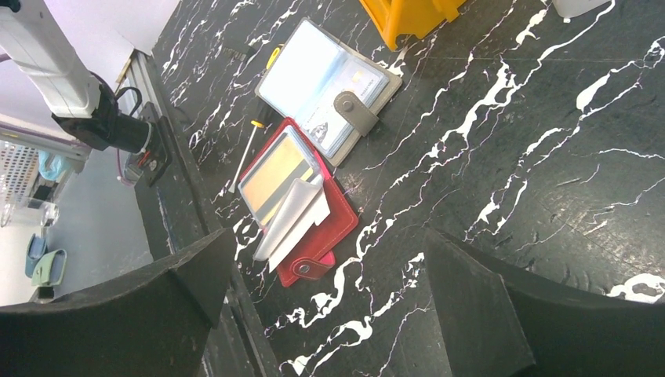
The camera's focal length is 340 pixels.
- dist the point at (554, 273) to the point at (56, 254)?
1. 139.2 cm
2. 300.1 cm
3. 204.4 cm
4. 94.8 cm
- 4. 94.8 cm
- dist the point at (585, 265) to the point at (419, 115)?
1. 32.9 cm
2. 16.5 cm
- 2. 16.5 cm
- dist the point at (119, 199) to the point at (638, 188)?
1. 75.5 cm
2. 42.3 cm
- 1. 75.5 cm
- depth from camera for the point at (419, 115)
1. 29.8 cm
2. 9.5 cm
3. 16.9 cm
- 1. 29.8 cm
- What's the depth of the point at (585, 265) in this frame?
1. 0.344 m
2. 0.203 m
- 2. 0.203 m
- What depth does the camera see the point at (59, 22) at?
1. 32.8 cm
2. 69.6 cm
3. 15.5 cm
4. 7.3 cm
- 2. 69.6 cm
